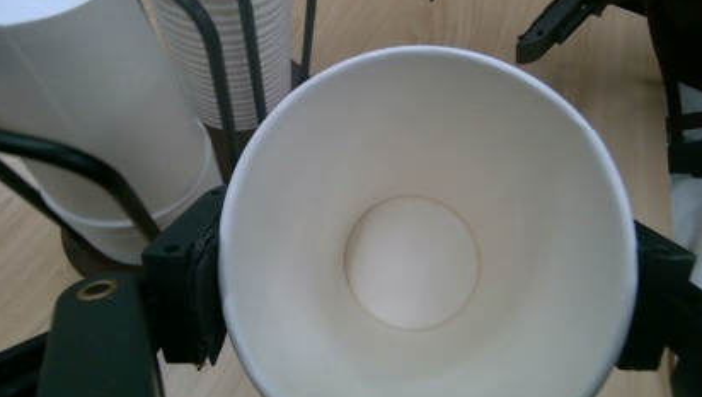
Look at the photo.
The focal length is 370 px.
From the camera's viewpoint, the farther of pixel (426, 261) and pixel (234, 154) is pixel (234, 154).
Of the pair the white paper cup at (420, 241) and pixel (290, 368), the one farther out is the white paper cup at (420, 241).
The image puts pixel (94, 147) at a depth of 13 cm.
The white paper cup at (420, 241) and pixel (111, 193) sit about 9 cm from each other.
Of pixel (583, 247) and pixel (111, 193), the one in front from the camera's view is pixel (583, 247).
